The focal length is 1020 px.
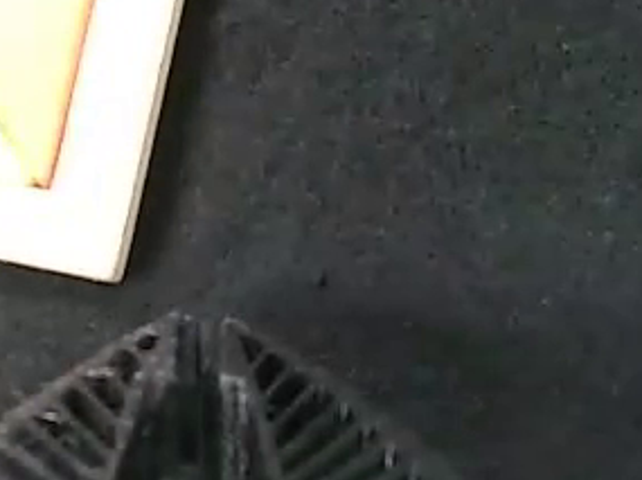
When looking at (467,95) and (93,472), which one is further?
(467,95)

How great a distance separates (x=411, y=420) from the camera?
0.139 meters

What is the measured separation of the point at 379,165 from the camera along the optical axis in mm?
140

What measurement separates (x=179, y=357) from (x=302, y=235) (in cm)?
2.5

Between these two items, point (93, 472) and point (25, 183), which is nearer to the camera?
point (93, 472)

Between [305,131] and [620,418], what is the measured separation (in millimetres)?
57

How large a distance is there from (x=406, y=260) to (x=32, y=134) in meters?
0.053

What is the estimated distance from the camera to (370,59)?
141mm

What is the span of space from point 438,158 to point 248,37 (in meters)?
0.031

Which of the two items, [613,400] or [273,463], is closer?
[273,463]

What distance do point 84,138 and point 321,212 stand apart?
0.033 meters

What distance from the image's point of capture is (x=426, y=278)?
139mm

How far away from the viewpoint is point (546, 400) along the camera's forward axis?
140 mm

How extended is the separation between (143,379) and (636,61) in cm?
8.0

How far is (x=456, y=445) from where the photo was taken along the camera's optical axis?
0.457 ft

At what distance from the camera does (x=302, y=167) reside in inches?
5.47

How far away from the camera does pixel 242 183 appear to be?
138 mm

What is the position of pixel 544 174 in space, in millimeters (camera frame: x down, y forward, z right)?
(-9, 141, 30)

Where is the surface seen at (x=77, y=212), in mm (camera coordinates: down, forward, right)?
(-4, 133, -32)

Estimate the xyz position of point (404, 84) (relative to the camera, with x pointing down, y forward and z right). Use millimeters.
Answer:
(-21, 141, 11)

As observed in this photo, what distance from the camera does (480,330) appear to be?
0.140 metres
